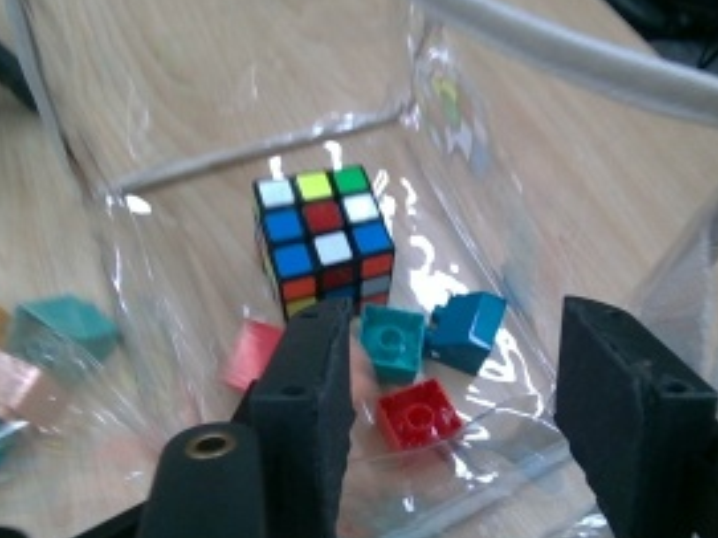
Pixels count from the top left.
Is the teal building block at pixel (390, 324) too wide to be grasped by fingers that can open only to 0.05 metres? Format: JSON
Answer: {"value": false}
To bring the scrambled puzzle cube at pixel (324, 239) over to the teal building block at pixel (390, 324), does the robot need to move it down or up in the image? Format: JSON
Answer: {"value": "down"}
